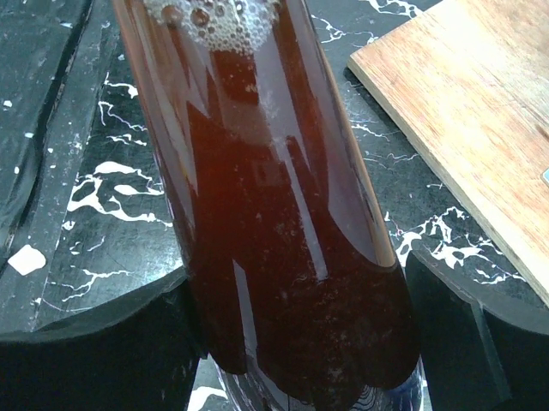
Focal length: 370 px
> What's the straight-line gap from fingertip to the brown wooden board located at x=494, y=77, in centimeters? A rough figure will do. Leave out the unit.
26
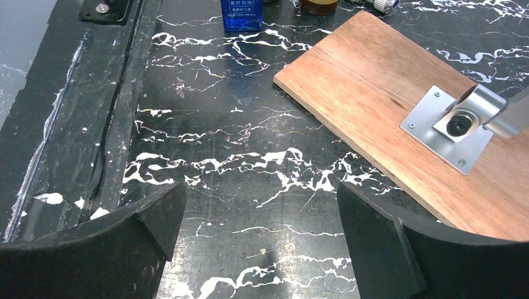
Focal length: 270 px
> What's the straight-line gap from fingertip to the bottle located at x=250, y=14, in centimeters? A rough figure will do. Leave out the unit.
34
